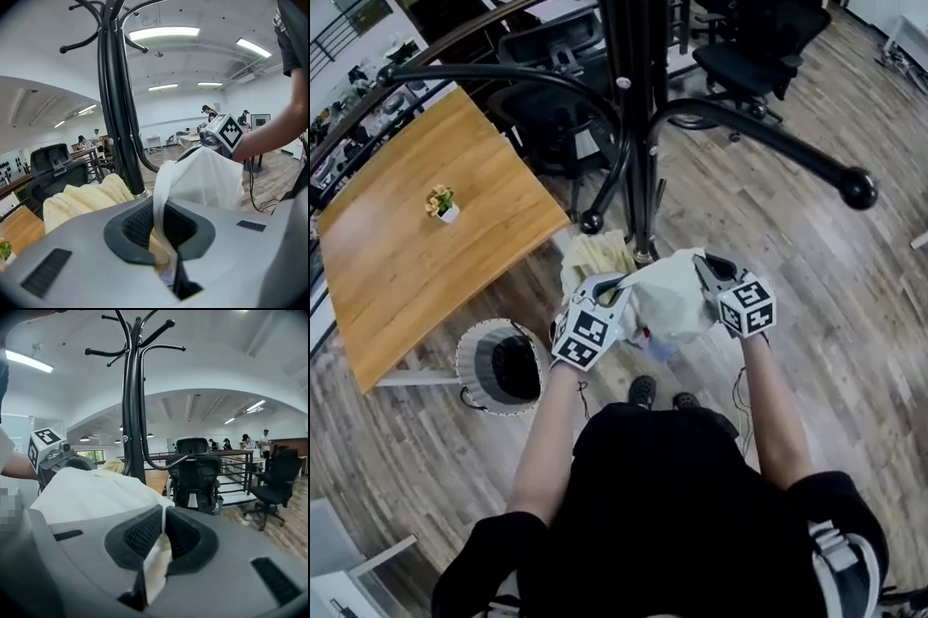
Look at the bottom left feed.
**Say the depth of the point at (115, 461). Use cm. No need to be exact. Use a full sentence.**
By my estimate, the point at (115, 461) is 26 centimeters from the camera.

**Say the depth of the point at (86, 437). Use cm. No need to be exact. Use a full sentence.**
By my estimate, the point at (86, 437) is 433 centimeters from the camera.

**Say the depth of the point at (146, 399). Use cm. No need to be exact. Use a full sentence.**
By my estimate, the point at (146, 399) is 156 centimeters from the camera.

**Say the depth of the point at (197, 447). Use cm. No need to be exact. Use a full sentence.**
By my estimate, the point at (197, 447) is 74 centimeters from the camera.

